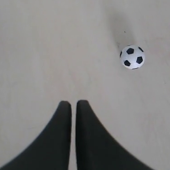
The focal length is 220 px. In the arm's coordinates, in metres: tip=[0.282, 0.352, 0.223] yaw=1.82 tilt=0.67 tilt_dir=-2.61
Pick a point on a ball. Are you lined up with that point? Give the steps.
Ball: pixel (132, 57)
Where the gripper would land if lowered straight down: (104, 119)
Error right in the image ≈ 0.044 m
Error up in the image ≈ 0.083 m
Image right, in the arm's axes = (cos(yaw), sin(yaw)) = (cos(1.82), sin(1.82)) = (-0.247, 0.969)
Image up, in the arm's axes = (-sin(yaw), cos(yaw)) = (-0.969, -0.247)
Move = error right × image right + error up × image up = 0.044 × (-0.247, 0.969) + 0.083 × (-0.969, -0.247) = (-0.091, 0.022) m
Target = tip + move = (0.282, 0.352) + (-0.091, 0.022) = (0.191, 0.374) m
Length of the move = √((-0.091)² + 0.022²) = 0.094 m
Lined up (within 0.02 m)? 0.094 ≥ 0.02, so no
